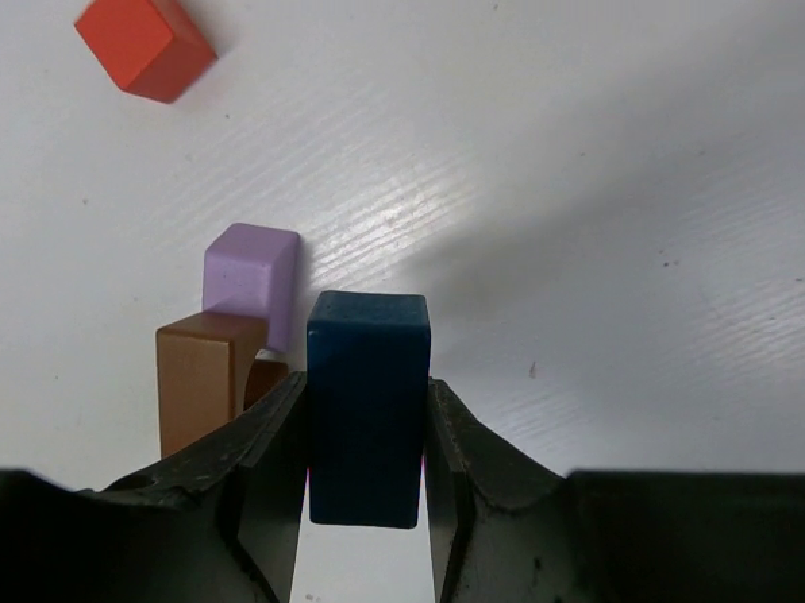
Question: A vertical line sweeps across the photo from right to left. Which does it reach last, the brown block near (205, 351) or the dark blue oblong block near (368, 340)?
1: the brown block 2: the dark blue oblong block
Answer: 1

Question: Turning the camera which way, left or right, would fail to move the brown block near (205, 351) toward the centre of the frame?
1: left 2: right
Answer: 2

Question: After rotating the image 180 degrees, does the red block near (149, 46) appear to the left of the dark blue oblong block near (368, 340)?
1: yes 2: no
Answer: 2

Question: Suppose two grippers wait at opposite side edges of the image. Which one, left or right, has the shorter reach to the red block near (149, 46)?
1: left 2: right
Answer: 1

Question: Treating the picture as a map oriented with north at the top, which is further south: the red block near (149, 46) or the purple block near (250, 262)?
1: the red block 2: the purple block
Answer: 2

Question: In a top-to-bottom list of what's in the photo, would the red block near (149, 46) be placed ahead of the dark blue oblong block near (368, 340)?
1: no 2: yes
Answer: 2

